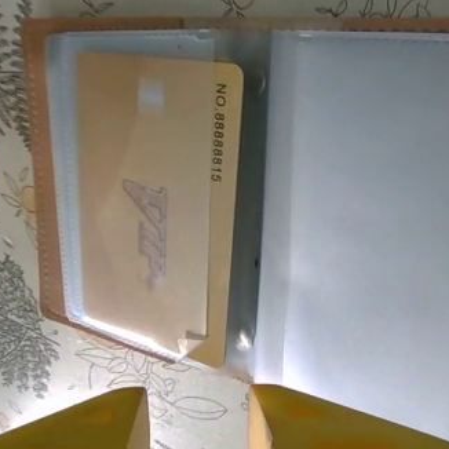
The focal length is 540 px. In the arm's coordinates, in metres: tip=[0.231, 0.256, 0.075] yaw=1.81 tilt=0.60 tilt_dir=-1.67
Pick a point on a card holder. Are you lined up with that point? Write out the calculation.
Card holder: at (409, 222)
Where the gripper would land if it went straight down: (306, 306)
Error right in the picture ≈ 0.022 m
Error up in the picture ≈ 0.024 m
Picture right, in the arm's axes = (cos(yaw), sin(yaw)) = (cos(1.81), sin(1.81)) = (-0.237, 0.972)
Picture up, in the arm's axes = (-sin(yaw), cos(yaw)) = (-0.972, -0.237)
Move = error right × picture right + error up × picture up = 0.022 × (-0.237, 0.972) + 0.024 × (-0.972, -0.237) = (-0.029, 0.016) m
New position = tip + move = (0.231, 0.256) + (-0.029, 0.016) = (0.202, 0.272) m
Length of the move = √((-0.029)² + 0.016²) = 0.033 m
Lined up (within 0.02 m)? 0.033 ≥ 0.02, so no
